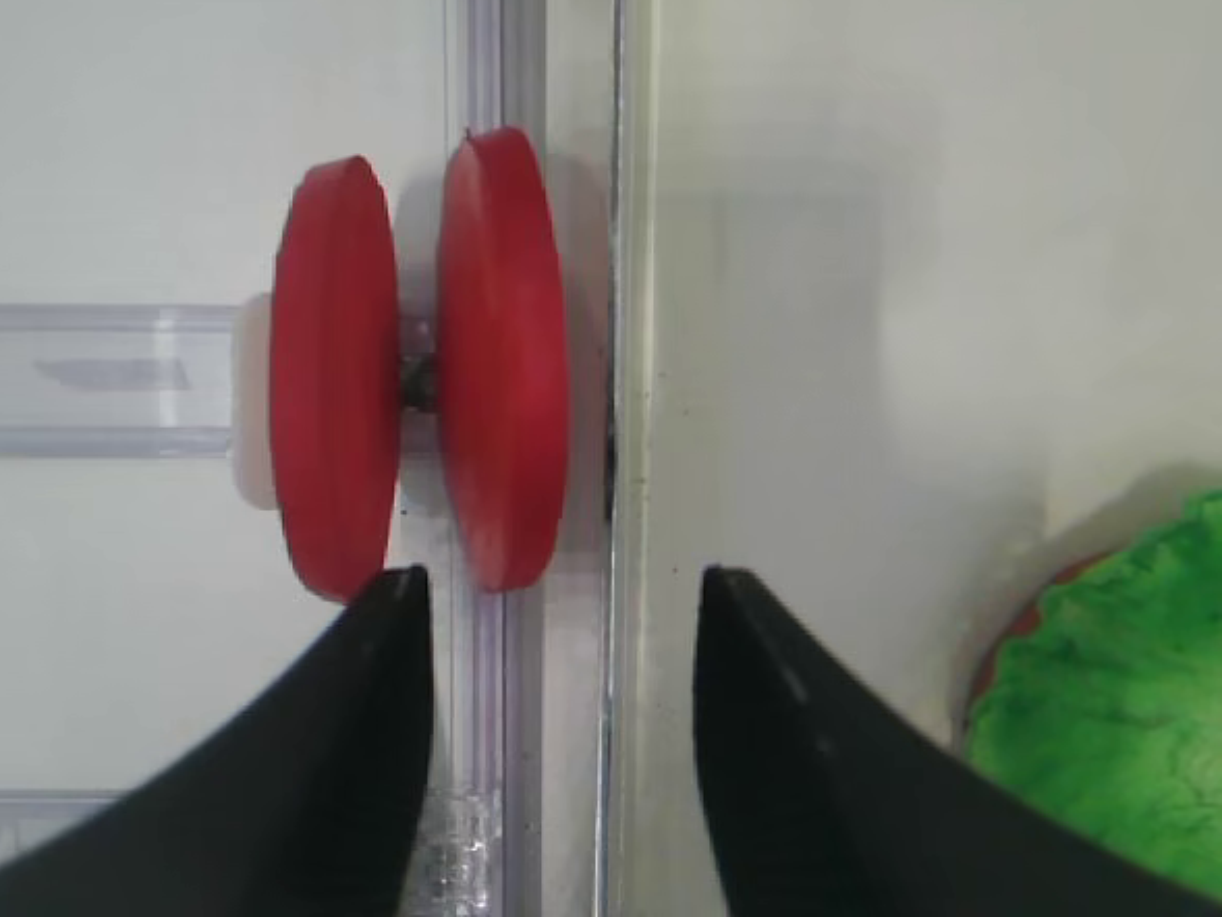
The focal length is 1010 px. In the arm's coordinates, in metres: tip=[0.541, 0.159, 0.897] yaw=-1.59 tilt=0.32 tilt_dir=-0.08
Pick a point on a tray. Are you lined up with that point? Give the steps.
Tray: pixel (625, 546)
Going straight down, the gripper lands at: (558, 532)
Error right in the image ≈ 0.017 m
Error up in the image ≈ -0.018 m
Image right, in the arm's axes = (cos(yaw), sin(yaw)) = (cos(-1.59), sin(-1.59)) = (-0.019, -1.000)
Image up, in the arm's axes = (-sin(yaw), cos(yaw)) = (1.000, -0.019)
Move = error right × image right + error up × image up = 0.017 × (-0.019, -1.000) + (-0.018) × (1.000, -0.019) = (-0.018, -0.017) m
Goal = tip + move = (0.541, 0.159) + (-0.018, -0.017) = (0.523, 0.142) m
Distance to move = √((-0.018)² + (-0.017)²) = 0.025 m
Lined up (within 0.02 m)? 0.025 ≥ 0.02, so no
